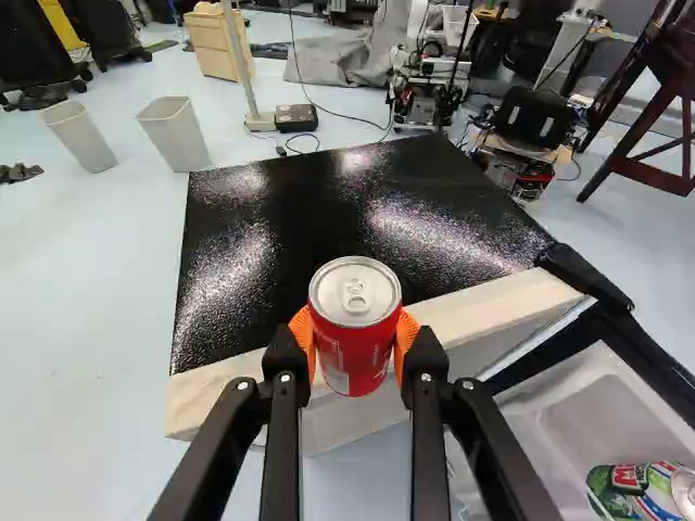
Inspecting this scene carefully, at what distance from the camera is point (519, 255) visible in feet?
1.070

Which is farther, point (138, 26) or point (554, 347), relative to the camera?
point (138, 26)

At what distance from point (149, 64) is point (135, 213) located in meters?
3.246

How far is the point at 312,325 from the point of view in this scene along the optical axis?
172 millimetres

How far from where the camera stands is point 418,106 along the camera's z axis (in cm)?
206.4

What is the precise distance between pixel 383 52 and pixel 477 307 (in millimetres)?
3170

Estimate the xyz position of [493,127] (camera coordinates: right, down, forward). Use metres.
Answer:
(0.744, -0.783, 1.409)

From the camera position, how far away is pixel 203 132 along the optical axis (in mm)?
2160

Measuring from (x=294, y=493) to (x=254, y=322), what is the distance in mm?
208

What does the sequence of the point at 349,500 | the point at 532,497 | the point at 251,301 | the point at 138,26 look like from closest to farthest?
the point at 532,497, the point at 251,301, the point at 349,500, the point at 138,26

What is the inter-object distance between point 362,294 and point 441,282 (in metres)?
0.165

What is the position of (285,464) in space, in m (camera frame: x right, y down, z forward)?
(-0.025, 0.067, 0.089)

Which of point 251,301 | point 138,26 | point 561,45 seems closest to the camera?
point 251,301

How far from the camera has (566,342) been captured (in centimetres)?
33.6

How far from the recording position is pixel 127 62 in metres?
3.350

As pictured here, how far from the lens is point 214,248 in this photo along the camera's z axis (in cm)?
33.0

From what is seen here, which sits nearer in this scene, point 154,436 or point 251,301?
point 251,301

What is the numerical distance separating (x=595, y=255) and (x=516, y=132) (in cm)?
80.5

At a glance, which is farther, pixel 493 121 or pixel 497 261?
pixel 493 121

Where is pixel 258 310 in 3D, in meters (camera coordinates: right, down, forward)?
(-0.105, 0.043, 0.278)

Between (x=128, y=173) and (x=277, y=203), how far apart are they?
212.2 centimetres

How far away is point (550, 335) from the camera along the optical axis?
359 millimetres

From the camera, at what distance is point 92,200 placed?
1606 millimetres
